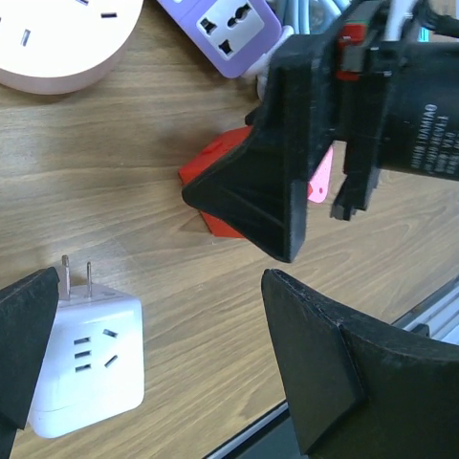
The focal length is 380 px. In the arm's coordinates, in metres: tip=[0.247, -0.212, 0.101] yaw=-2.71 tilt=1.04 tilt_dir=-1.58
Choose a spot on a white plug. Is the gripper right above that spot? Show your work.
White plug: at (90, 382)
Going straight down, the gripper lands at: (73, 263)
Gap right in the picture ~ -0.013 m (as if seen from straight overhead; perspective puts the point's pixel right of the landing spot)
Gap up in the picture ~ -0.052 m
Picture right, in the arm's axes = (cos(yaw), sin(yaw)) = (cos(-2.71), sin(-2.71)) = (-0.908, -0.418)
Picture up, in the arm's axes = (-sin(yaw), cos(yaw)) = (0.418, -0.908)
Move = gap right * picture right + gap up * picture up = -0.013 * (-0.908, -0.418) + (-0.052) * (0.418, -0.908) = (-0.010, 0.053) m
Target = tip + move = (0.247, -0.212) + (-0.010, 0.053) = (0.237, -0.159) m
Distance to move = sqrt((-0.010)**2 + 0.053**2) = 0.054 m
Lined up (within 0.02 m)? 0.054 >= 0.02, so no
